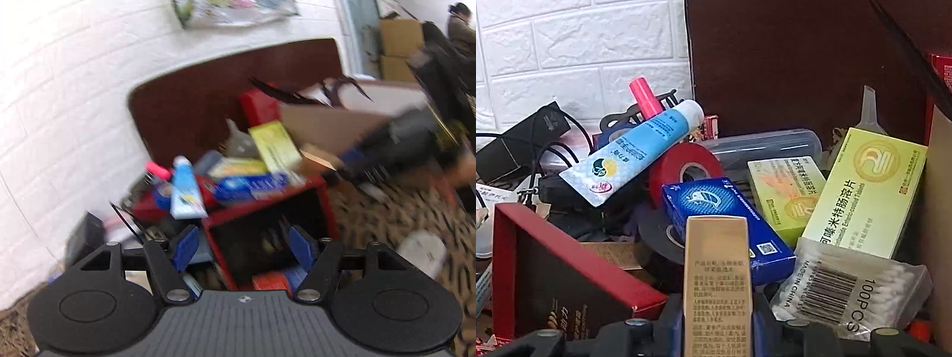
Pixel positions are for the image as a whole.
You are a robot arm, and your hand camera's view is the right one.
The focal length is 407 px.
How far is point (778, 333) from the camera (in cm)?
10.0
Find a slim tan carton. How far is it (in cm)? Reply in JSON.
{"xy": [717, 318], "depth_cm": 10.9}
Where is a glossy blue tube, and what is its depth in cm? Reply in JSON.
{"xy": [631, 160], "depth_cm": 26.5}
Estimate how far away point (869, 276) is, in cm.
18.7
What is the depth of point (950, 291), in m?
0.17
